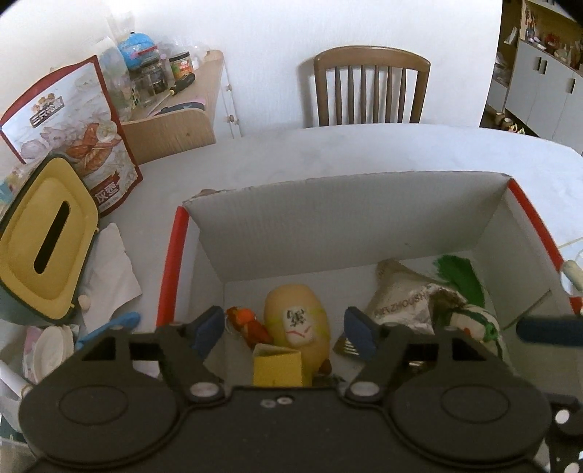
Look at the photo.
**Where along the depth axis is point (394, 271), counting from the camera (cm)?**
Close to 21.9 centimetres.

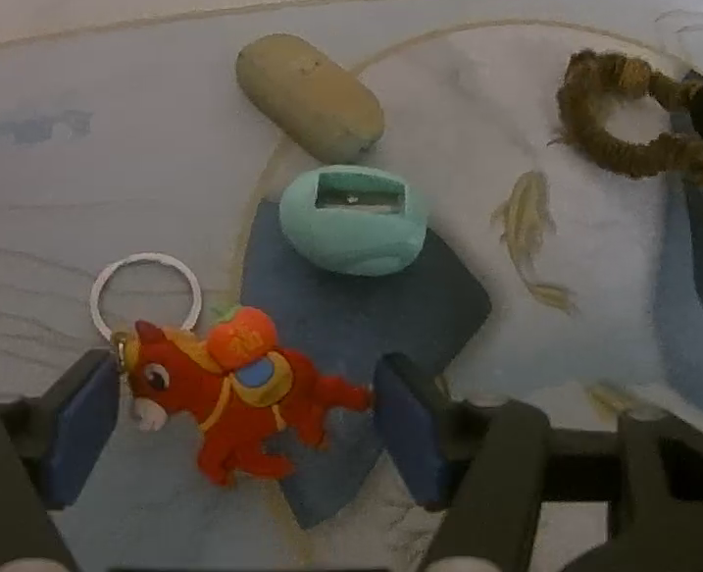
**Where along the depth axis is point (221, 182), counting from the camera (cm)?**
Close to 20.5 centimetres.

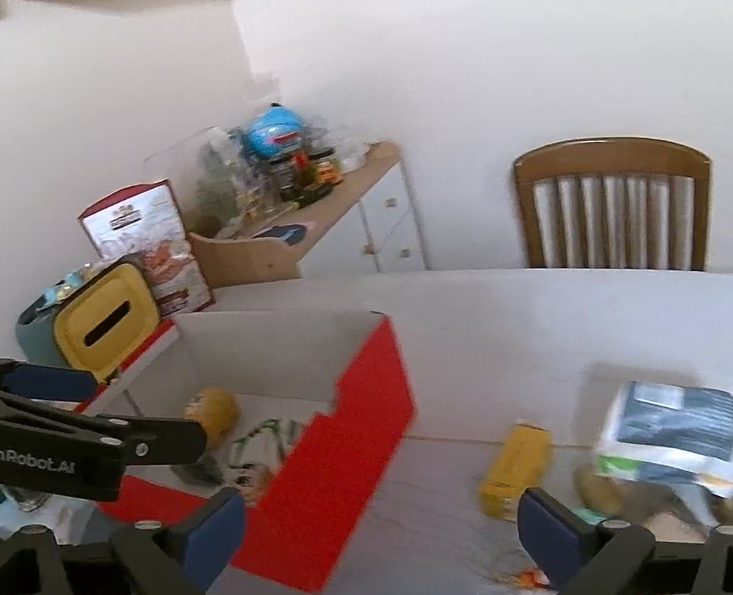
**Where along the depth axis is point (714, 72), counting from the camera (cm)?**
Close to 88.2 centimetres.

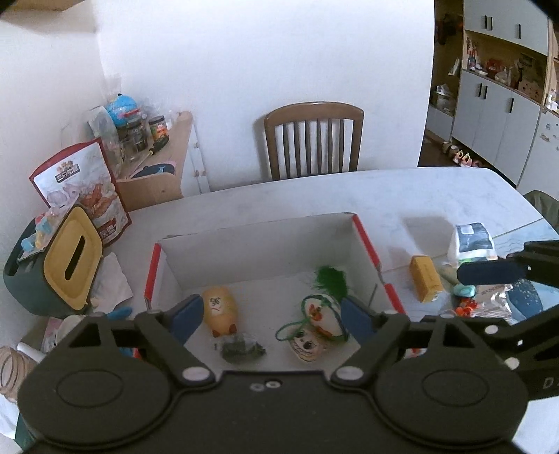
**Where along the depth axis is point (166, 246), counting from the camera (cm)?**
Close to 32.9 centimetres.

